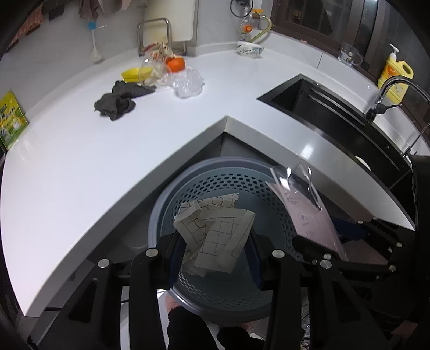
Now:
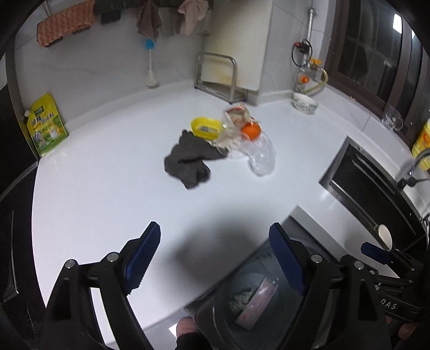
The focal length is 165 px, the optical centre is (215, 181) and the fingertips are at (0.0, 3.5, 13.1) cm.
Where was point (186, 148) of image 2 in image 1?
[116, 92]
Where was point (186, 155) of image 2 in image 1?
[112, 95]
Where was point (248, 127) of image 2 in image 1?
[170, 61]
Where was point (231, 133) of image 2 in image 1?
[160, 75]
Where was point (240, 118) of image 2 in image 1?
[159, 53]
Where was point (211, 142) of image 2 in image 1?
[139, 84]
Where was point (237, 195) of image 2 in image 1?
[157, 115]
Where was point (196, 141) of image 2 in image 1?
[126, 86]
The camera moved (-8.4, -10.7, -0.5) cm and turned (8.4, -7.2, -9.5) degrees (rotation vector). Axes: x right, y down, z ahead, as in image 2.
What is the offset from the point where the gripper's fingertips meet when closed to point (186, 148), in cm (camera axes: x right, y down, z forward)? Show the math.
Match in image 1: (116, 92)
Lens distortion: too large to triangulate
Estimated depth ≈ 31.0 cm
Right of the camera ≈ -5.6 cm
Down from the camera ≈ -6.3 cm
Offset = (right, down, depth) - fingertips = (-5.6, -6.3, 31.0) - (0.0, 3.5, 13.1) = (-5.6, -9.8, 17.9) cm
Between the fingers? no
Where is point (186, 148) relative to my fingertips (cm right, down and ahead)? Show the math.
Match in image 1: (116, 92)
Lens distortion: too large to triangulate
Estimated depth ≈ 30.8 cm
Right of the camera = (x - centre x) × depth / focal length = (186 - 215) × 30.8 / 165 = -5.4 cm
Down from the camera = (y - centre y) × depth / focal length = (148 - 181) × 30.8 / 165 = -6.2 cm
Offset = (right, down, depth) - fingertips = (-5.4, -6.2, 30.8) - (0.0, 3.5, 13.1) = (-5.4, -9.7, 17.7) cm
Between the fingers? no
